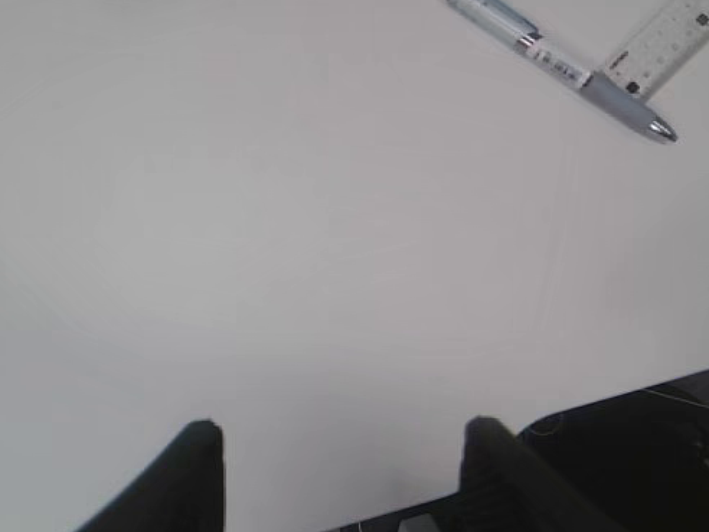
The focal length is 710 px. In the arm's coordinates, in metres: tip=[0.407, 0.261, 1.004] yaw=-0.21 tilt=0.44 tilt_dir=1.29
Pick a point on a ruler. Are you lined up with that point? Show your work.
Ruler: at (669, 39)
Going straight down, the gripper lands at: (321, 379)
Gap right in the image ≈ 0.180 m
Gap up in the image ≈ 0.177 m
Image right, in the arm's axes = (cos(yaw), sin(yaw)) = (cos(-0.21), sin(-0.21)) = (0.978, -0.208)
Image up, in the arm's axes = (-sin(yaw), cos(yaw)) = (0.208, 0.978)
Move = gap right * image right + gap up * image up = 0.180 * (0.978, -0.208) + 0.177 * (0.208, 0.978) = (0.213, 0.136) m
Goal = tip + move = (0.407, 0.261) + (0.213, 0.136) = (0.620, 0.397) m
Distance to move = sqrt(0.213^2 + 0.136^2) = 0.253 m
Lined up (within 0.02 m)? 0.253 >= 0.02, so no
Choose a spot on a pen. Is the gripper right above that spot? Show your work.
Pen: at (470, 0)
Going straight down, the gripper lands at: (321, 379)
Gap right in the image ≈ 0.074 m
Gap up in the image ≈ 0.194 m
Image right, in the arm's axes = (cos(yaw), sin(yaw)) = (cos(-0.21), sin(-0.21)) = (0.978, -0.208)
Image up, in the arm's axes = (-sin(yaw), cos(yaw)) = (0.208, 0.978)
Move = gap right * image right + gap up * image up = 0.074 * (0.978, -0.208) + 0.194 * (0.208, 0.978) = (0.113, 0.174) m
Goal = tip + move = (0.407, 0.261) + (0.113, 0.174) = (0.520, 0.435) m
Distance to move = sqrt(0.113^2 + 0.174^2) = 0.207 m
Lined up (within 0.02 m)? 0.207 >= 0.02, so no
